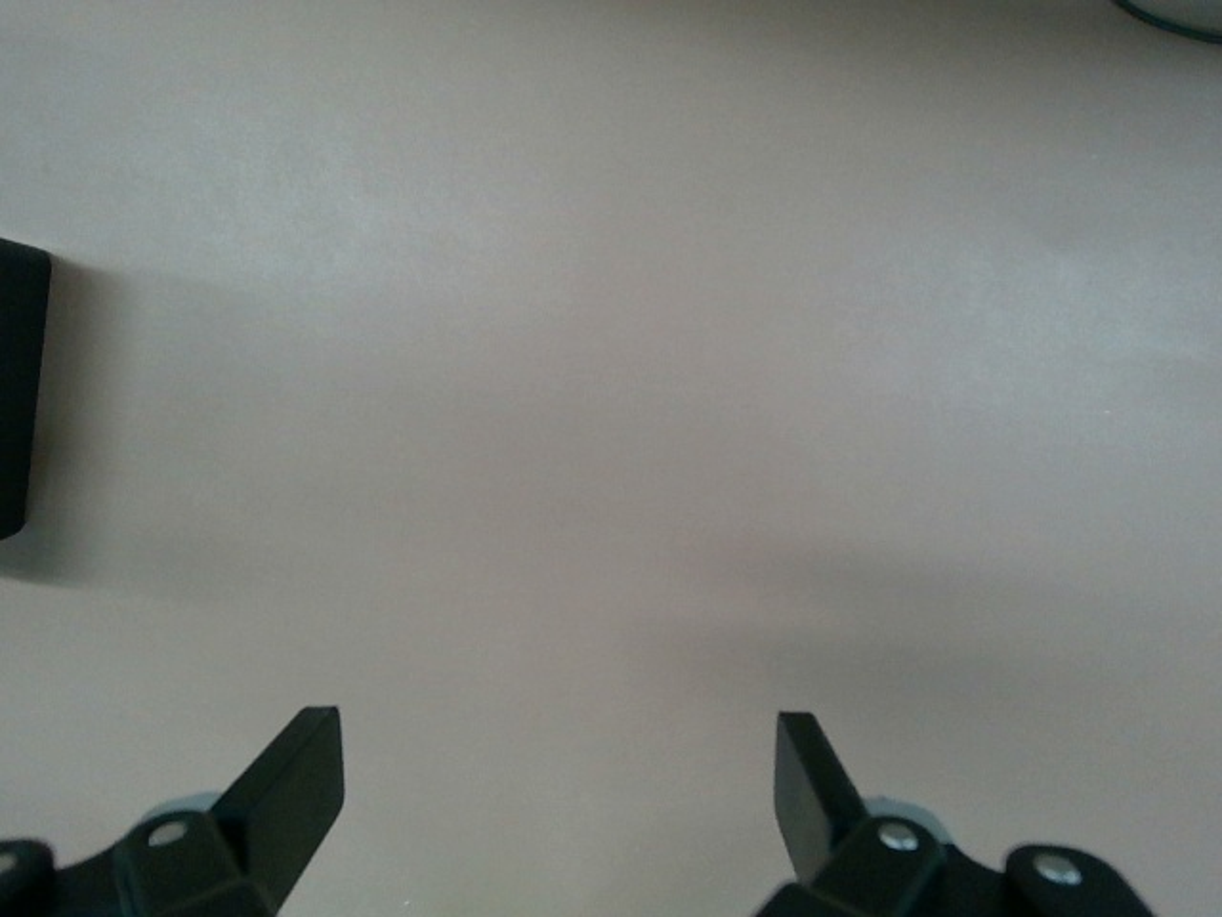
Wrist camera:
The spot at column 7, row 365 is 1.4 in above the table.
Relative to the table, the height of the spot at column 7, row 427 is 1.3 in.
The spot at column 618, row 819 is 0.0 in above the table.
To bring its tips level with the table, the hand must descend 16.5 in.
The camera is 22.6 in above the table.
